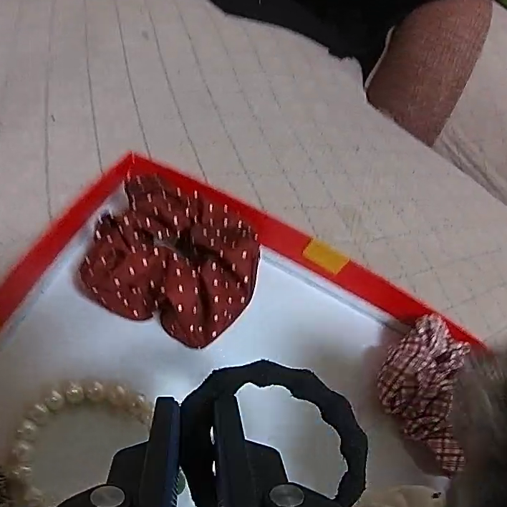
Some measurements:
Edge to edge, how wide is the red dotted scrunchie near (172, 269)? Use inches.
3.1 in
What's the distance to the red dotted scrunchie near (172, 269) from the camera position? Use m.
0.190 m
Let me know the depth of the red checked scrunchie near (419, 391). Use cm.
20.6 cm
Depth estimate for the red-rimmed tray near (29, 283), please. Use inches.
7.5 in
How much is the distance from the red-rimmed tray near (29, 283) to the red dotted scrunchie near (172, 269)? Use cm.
6.6 cm
